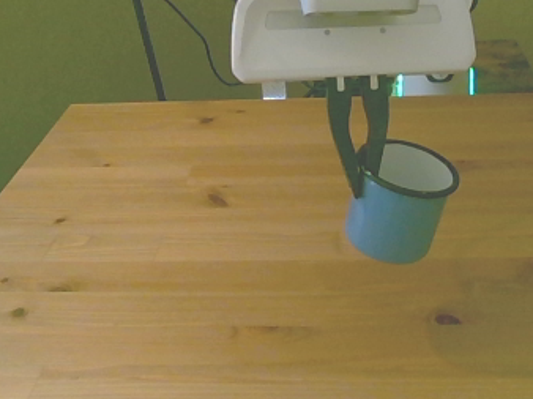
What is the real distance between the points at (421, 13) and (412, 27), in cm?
1.5
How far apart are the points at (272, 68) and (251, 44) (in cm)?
2.4
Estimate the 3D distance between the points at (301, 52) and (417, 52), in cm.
9.4
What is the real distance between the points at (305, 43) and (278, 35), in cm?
2.2
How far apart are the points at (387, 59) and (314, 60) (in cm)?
5.9
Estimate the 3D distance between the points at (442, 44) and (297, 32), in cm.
11.9
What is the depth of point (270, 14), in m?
0.496
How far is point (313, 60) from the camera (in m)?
0.498
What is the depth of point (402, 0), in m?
0.506
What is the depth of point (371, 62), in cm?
50.4
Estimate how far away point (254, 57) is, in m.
0.493
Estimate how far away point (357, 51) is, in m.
0.502
